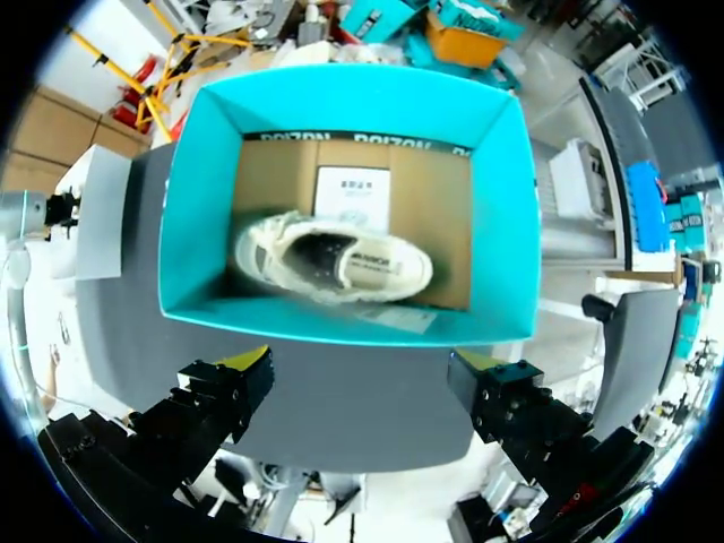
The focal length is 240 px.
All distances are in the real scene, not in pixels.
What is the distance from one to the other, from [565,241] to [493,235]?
16.03 inches

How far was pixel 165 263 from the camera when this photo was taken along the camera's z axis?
0.20 meters

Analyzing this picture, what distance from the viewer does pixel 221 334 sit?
0.34 meters

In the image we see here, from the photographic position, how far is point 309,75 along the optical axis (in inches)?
8.12

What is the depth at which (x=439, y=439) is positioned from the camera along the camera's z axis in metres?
0.35

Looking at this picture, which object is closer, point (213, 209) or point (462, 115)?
point (462, 115)

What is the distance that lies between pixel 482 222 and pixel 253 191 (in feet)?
1.15

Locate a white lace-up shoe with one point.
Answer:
[333,261]

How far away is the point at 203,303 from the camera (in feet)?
0.84

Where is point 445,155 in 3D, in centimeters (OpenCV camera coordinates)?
(13.2, -17.9, 33.9)

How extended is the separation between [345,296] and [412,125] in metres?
0.25

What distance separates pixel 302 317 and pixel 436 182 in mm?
271

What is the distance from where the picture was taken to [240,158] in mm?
335

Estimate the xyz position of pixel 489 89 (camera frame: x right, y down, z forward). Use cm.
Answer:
(14.9, -21.0, 19.5)

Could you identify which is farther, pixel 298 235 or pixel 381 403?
pixel 381 403

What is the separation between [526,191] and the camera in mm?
210

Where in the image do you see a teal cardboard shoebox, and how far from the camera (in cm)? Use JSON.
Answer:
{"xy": [205, 225], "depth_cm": 27.1}

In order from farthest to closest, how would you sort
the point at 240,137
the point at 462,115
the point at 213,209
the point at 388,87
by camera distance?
1. the point at 240,137
2. the point at 213,209
3. the point at 462,115
4. the point at 388,87

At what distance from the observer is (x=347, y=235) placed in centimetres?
27.9
